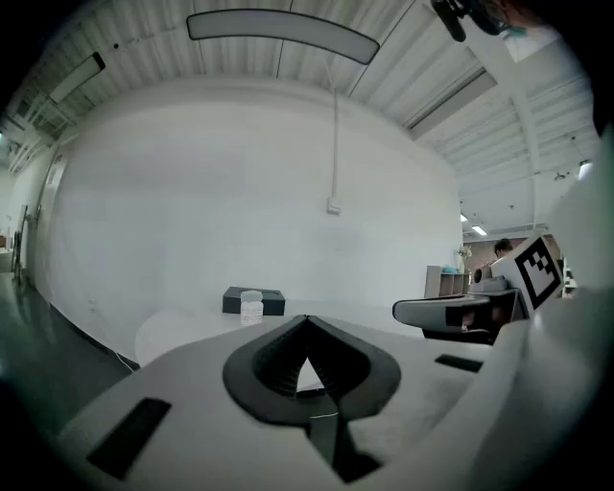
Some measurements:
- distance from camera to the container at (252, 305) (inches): 17.7
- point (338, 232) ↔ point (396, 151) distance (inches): 41.8
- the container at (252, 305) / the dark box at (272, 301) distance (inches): 4.1
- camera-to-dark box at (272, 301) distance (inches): 21.2
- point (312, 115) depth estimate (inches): 34.7
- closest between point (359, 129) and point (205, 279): point (205, 279)
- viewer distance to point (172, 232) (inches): 24.6
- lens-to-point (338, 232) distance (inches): 34.3
